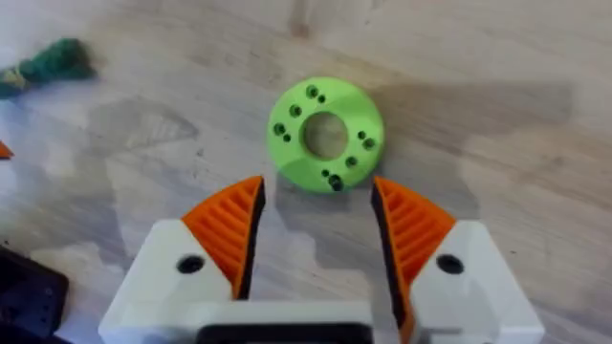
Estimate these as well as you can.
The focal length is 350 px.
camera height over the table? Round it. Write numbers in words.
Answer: Eleven inches.
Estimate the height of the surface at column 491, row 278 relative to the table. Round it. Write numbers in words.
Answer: Seven inches.
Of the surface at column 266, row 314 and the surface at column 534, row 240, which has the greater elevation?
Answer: The surface at column 266, row 314.
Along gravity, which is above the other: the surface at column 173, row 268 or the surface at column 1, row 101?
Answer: The surface at column 173, row 268.
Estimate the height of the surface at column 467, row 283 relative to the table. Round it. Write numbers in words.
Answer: Seven inches.
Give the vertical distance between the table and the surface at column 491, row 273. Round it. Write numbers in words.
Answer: Seven inches.
